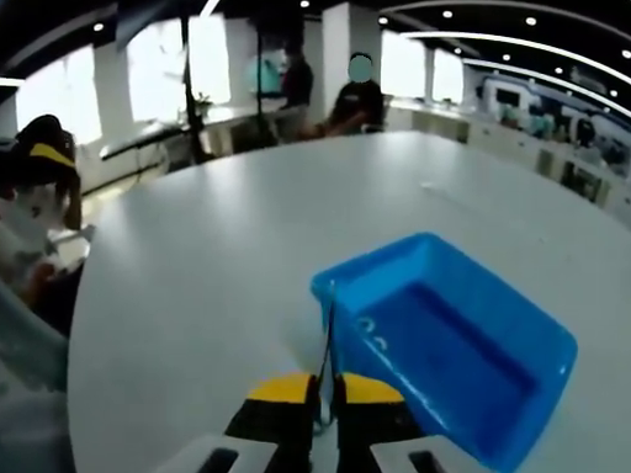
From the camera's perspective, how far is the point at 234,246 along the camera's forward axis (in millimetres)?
314

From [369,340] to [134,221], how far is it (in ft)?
1.473

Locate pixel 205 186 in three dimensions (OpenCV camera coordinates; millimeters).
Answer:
(-228, -104, 503)

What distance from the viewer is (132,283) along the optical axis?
0.255 m

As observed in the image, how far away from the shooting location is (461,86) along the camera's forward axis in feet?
14.433

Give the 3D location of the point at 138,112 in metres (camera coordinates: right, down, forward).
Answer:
(-2.446, -1.724, 2.713)

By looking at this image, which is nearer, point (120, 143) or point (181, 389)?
point (181, 389)

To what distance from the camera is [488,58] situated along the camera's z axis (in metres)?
3.512

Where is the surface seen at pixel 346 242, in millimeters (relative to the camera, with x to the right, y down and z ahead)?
(38, 7, 317)

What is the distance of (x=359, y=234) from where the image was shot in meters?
0.329

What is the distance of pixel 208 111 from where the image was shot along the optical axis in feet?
8.652

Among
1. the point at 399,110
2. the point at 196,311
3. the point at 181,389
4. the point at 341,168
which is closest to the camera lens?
the point at 181,389

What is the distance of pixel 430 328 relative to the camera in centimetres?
19.8

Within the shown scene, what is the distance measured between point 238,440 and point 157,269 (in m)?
0.284

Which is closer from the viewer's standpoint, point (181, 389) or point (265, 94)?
point (181, 389)

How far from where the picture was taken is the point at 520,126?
3240 millimetres

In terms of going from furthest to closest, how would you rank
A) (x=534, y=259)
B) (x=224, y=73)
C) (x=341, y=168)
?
(x=224, y=73), (x=341, y=168), (x=534, y=259)

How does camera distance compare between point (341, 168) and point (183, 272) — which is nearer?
point (183, 272)

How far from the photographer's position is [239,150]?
2473mm

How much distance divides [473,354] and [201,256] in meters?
0.306

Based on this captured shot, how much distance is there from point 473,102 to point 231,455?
227.60 inches

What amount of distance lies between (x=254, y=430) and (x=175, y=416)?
13.2cm

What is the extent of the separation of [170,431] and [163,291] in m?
0.157
